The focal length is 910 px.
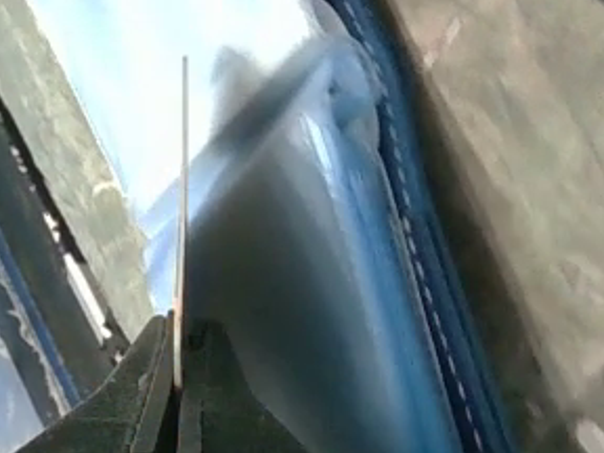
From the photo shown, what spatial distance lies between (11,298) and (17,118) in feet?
0.288

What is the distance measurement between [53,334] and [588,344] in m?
0.239

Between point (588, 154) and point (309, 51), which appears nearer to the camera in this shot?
point (588, 154)

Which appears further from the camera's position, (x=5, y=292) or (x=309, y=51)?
(x=5, y=292)

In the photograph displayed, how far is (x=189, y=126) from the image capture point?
14.8cm

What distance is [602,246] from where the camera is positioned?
0.335 feet

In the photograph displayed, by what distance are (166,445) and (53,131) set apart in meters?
0.177

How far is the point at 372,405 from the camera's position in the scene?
12.7 cm

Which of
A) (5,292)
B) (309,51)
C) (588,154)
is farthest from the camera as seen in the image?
(5,292)

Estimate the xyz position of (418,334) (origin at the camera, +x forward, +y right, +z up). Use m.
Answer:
(0.120, 0.015, -0.014)

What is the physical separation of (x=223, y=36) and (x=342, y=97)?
2.7 cm

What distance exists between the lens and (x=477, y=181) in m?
0.115

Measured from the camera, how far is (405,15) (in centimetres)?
11.7

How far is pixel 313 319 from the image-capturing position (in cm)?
13.3

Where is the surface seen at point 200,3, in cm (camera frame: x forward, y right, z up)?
(13.9, -1.6, 3.4)

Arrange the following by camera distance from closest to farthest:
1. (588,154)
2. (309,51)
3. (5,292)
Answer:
(588,154), (309,51), (5,292)

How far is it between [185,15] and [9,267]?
21.4cm

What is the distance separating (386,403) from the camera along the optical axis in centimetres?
12.5

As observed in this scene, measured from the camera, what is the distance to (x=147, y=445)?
0.292ft

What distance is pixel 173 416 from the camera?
10.0 centimetres

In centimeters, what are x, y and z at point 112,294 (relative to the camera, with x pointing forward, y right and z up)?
(25.0, -5.3, -1.9)
